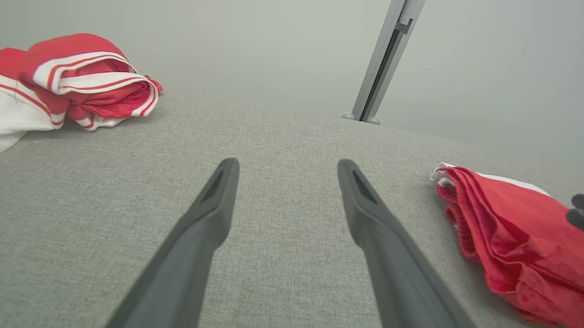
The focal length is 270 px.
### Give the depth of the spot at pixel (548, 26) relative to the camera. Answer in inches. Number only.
22.6

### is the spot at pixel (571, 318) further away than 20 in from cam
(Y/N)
N

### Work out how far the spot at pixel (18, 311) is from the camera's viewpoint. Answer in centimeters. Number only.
15.2

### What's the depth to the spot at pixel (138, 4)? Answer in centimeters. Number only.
57.9

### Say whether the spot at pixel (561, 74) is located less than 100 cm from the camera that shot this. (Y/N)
Y

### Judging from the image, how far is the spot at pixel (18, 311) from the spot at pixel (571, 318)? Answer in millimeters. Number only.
353

